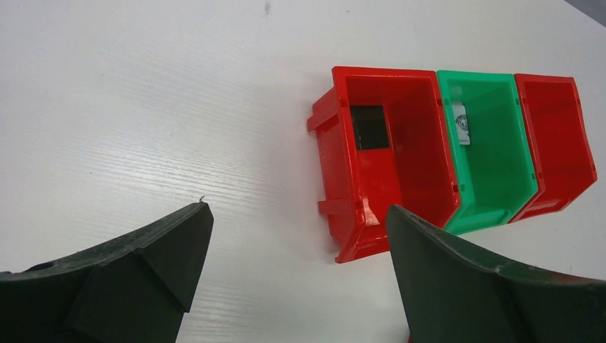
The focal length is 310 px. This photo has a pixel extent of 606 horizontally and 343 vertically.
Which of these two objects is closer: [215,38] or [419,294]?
[419,294]

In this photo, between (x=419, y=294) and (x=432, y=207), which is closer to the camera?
(x=419, y=294)

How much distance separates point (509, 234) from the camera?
0.434 meters

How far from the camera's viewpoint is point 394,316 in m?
0.349

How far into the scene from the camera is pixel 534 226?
455mm

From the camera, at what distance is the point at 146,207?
272 millimetres

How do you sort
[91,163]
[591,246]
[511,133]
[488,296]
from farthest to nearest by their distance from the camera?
[591,246] > [511,133] > [91,163] > [488,296]

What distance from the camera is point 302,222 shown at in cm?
32.4

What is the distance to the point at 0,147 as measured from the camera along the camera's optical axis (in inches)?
9.47

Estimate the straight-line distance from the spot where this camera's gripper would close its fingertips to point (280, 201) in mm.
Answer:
170

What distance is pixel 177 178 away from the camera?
285 millimetres

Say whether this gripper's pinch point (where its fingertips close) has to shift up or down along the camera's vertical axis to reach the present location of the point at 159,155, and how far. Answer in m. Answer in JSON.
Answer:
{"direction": "up", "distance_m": 0.034}

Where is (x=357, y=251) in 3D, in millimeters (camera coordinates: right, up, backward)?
(49, -74, -300)

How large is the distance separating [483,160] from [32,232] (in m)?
0.477

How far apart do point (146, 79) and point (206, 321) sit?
0.229 metres

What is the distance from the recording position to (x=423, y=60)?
0.417 meters

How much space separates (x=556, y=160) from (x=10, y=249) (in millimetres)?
612

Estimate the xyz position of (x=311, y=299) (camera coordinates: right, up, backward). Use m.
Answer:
(0.005, -0.127, -0.317)

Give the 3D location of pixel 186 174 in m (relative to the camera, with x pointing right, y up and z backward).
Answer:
(-0.113, 0.001, -0.288)

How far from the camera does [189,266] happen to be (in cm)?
12.3

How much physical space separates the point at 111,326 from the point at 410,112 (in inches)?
13.14

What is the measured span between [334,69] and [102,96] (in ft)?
0.674

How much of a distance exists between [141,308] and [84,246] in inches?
8.38

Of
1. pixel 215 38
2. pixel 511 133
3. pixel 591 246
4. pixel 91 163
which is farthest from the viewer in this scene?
pixel 591 246

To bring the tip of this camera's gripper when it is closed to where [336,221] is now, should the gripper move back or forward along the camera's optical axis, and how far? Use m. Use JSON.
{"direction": "forward", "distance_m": 0.163}

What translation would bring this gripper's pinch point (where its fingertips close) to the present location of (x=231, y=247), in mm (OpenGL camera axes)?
(-68, -52, -145)
